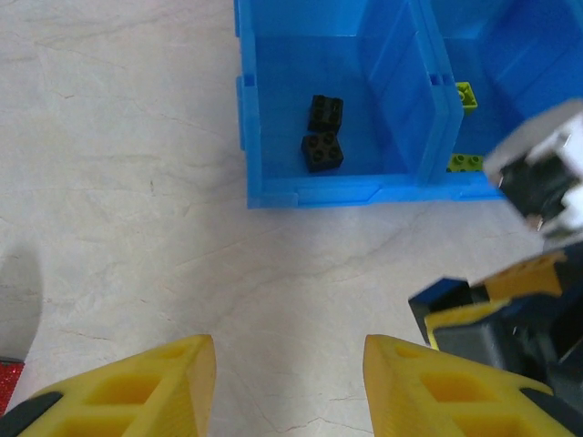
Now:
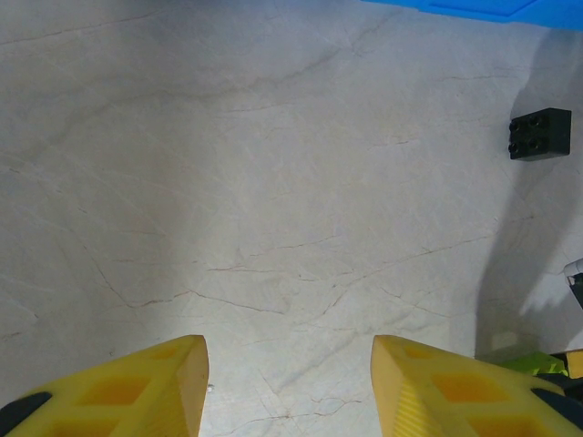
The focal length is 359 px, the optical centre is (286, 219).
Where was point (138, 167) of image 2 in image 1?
[278, 326]
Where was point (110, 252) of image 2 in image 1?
[263, 389]
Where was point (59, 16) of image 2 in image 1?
[228, 236]
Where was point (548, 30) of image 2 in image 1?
hidden
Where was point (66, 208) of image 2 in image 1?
[234, 358]
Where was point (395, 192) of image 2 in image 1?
hidden
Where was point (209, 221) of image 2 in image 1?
[327, 362]
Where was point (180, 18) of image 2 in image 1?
[297, 226]
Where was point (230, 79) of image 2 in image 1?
[331, 260]
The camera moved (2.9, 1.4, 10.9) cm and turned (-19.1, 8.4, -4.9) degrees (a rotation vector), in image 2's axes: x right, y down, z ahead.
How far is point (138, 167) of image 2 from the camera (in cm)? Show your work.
Match in image 1: (278, 326)
Lens distortion: small
Without the rotation = (278, 326) rotated by (19.1, -8.4, 4.9) degrees = (222, 201)
Disparity in x = 222 − 138 = 84 px
Pixels from centre = 222 − 286 = -64 px
Depth = (focal length × move right − pixels from centre × move ahead) / disparity = (359 × 2.9 − (-64) × 10.9) / 84 = (1041.1 − (-697.6)) / 84 = 1738.7 / 84 = 20.7 cm
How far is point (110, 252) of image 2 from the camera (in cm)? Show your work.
Match in image 1: (263, 389)
Lens distortion: small
Without the rotation = (263, 389) rotated by (19.1, -8.4, 4.9) degrees = (205, 256)
Disparity in x = 205 − 110 = 95 px
Pixels from centre = 205 − 286 = -81 px
Depth = (focal length × move right − pixels from centre × move ahead) / disparity = (359 × 2.9 − (-81) × 10.9) / 95 = (1041.1 − (-882.9)) / 95 = 1924 / 95 = 20.3 cm
